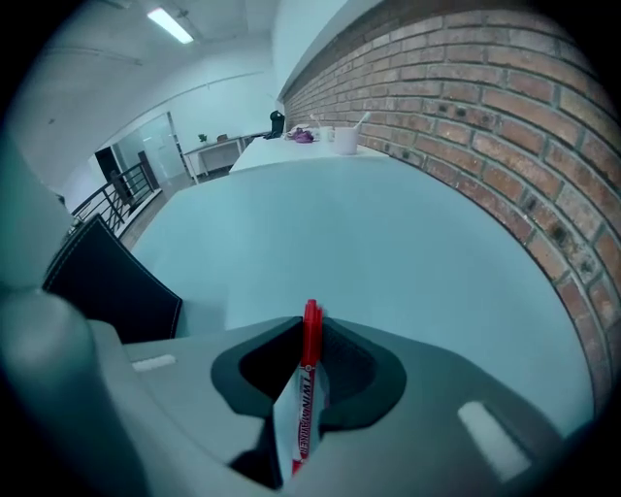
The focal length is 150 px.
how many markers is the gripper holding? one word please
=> one
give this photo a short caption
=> gripper holding a marker over a table
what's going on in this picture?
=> a gripper holds a red and white marker above a long pale table beside a brick wall, with a white mug and a few other things at the far end.
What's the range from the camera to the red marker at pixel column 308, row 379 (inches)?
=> 3.4 in.
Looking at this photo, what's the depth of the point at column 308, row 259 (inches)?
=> 6.1 in.
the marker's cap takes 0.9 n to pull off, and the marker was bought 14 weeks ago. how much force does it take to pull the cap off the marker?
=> it takes 0.9 n to pull the cap off.
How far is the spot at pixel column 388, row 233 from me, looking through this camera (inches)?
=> 7.0 in.
